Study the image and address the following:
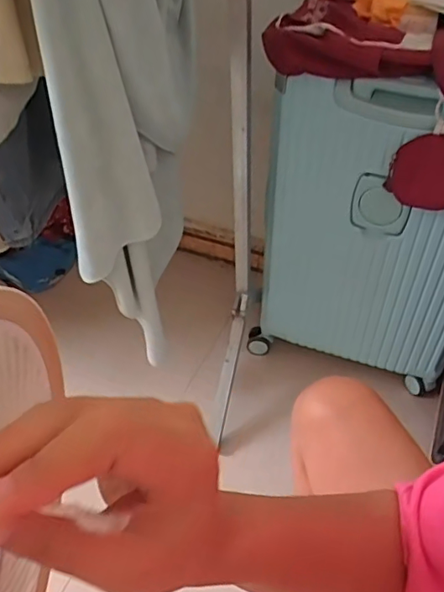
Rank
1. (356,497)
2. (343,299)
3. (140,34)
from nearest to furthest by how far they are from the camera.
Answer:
(356,497), (140,34), (343,299)

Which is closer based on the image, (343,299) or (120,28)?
(120,28)

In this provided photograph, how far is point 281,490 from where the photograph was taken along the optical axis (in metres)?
1.05

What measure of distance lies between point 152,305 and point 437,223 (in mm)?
518

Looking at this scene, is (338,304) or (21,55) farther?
(338,304)

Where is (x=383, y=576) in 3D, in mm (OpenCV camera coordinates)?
(102, 177, 314)

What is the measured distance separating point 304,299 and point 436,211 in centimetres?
34.0

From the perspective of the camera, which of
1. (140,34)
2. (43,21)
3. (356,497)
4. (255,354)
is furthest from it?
(255,354)

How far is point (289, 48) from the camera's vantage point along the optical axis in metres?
0.76

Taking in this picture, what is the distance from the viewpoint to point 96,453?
0.519ft

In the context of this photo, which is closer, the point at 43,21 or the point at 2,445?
the point at 2,445

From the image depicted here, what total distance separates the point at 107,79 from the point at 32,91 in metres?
0.20

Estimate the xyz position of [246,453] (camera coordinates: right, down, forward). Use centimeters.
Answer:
(5.1, 32.7, 106.2)

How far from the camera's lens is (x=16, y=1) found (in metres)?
0.65

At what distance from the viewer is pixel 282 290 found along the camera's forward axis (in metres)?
1.08

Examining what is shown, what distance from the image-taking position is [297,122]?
856 mm

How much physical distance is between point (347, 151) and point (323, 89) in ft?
0.36

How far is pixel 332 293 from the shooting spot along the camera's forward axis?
3.464 ft

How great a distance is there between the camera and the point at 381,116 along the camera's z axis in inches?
31.16

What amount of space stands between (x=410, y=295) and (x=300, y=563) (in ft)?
2.65

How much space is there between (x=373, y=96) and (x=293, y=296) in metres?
0.43

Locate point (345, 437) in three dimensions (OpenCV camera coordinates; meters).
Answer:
(0.135, 0.155, 0.555)

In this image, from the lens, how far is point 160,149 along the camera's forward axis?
86.9 cm
